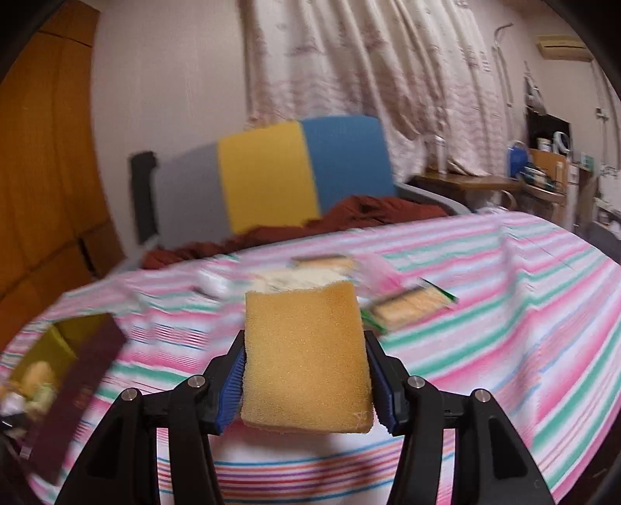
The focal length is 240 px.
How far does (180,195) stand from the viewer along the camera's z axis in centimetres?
94.8

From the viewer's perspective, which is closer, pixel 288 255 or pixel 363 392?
pixel 363 392

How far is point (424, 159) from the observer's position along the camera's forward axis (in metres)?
1.08

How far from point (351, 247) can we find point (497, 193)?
40.87 inches

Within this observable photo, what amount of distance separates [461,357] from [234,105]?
4.498ft

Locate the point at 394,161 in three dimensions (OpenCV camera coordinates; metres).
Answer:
(0.480, -0.586, 1.108)

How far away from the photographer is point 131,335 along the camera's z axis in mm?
286

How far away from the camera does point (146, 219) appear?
3.396ft

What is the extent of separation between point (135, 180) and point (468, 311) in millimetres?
1423

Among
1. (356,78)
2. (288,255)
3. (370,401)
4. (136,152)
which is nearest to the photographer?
(370,401)

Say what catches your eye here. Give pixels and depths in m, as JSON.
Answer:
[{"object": "table", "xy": [504, 310], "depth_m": 0.208}, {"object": "yellow sponge", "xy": [306, 357], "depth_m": 0.097}]

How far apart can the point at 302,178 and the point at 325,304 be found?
3.044 feet

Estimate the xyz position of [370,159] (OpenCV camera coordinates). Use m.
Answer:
(0.293, -0.500, 0.957)

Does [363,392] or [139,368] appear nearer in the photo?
[363,392]

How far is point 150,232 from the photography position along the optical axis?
1058 mm

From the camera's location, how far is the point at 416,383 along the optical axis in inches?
2.79

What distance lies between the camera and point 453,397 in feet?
0.21

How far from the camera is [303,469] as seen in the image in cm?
12.1
